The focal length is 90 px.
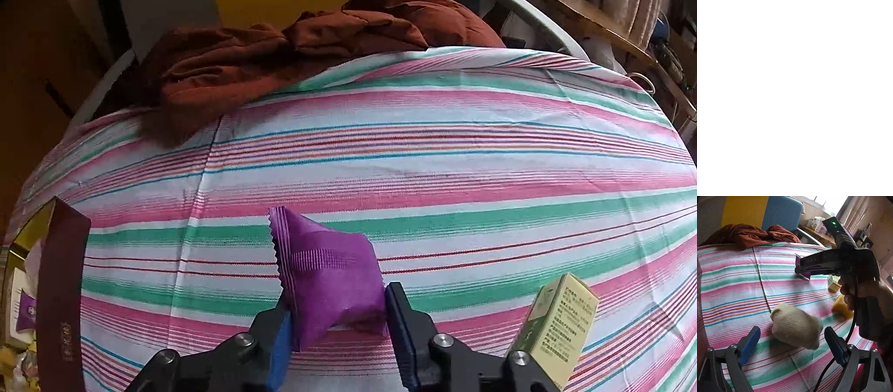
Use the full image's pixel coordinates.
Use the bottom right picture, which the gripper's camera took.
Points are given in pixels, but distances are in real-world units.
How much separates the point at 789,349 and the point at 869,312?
13.3 centimetres

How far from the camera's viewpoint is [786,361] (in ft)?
0.354

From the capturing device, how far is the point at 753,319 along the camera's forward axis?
0.132 meters

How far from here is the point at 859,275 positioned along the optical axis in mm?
92

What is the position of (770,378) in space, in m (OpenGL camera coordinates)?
(-0.032, -0.114, -0.084)

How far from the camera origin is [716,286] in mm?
140

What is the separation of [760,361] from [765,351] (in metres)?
0.018

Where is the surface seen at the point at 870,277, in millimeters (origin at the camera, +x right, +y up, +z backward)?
(87, 22, -81)

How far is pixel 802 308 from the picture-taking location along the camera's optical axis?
186 mm

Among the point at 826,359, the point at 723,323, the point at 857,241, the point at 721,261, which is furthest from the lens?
the point at 857,241

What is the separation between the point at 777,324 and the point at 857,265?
12.1 cm

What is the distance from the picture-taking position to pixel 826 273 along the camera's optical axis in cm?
21.0

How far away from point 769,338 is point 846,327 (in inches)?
7.28

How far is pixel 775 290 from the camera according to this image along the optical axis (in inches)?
7.39

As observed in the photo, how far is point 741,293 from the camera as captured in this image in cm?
15.3

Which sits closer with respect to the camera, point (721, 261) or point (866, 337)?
point (866, 337)

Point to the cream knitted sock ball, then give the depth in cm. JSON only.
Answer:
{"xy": [797, 325], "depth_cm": 10.3}

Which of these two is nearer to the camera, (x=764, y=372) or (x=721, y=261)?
(x=764, y=372)
